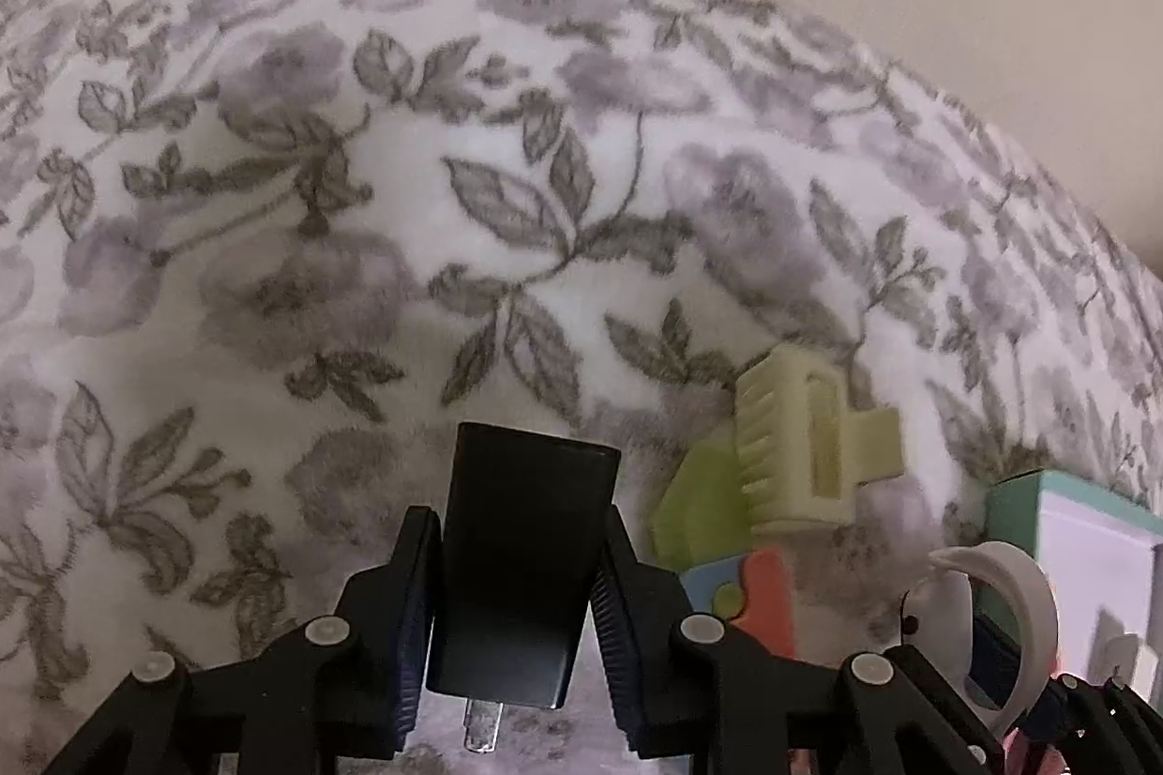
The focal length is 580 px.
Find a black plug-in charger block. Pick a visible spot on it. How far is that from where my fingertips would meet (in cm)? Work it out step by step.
Where the fingertips would meet: at (505, 525), depth ≈ 13.1 cm
Black plug-in charger block: at (526, 511), depth ≈ 10.2 cm
Ahead = object depth - fingertip depth = 10.2 - 13.1 = -2.9 cm
Right of the fingertips ≈ 0.4 cm
Down from the fingertips ≈ -1.0 cm
Distance = sqrt(ahead^2 + right^2 + down^2) = sqrt((-2.9)^2 + 0.4^2 + (-1.0)^2) = 3.1 cm
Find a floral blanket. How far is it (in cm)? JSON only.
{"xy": [157, 283], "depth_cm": 17.7}
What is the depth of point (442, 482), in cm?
16.2
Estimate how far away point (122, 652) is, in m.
0.134
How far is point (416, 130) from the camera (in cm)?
20.6
